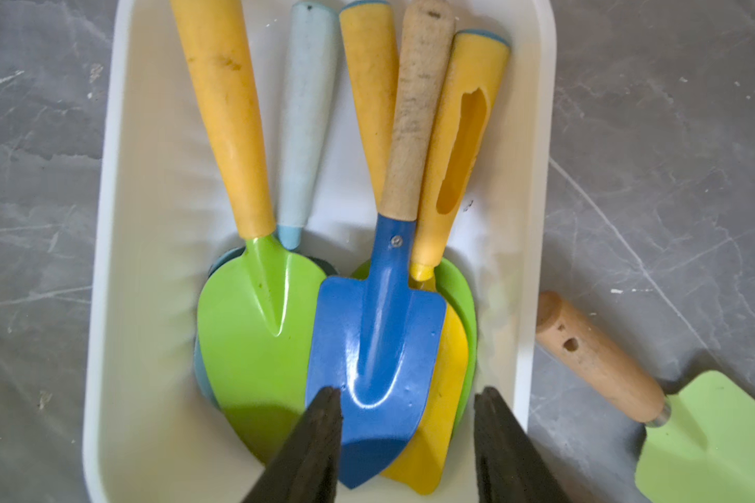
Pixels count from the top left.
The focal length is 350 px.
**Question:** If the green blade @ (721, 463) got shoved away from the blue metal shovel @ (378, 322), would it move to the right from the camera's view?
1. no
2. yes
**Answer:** 2

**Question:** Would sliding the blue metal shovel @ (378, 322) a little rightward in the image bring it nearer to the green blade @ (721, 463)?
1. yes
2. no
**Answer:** 1

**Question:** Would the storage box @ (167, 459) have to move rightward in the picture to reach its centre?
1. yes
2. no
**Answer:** 1

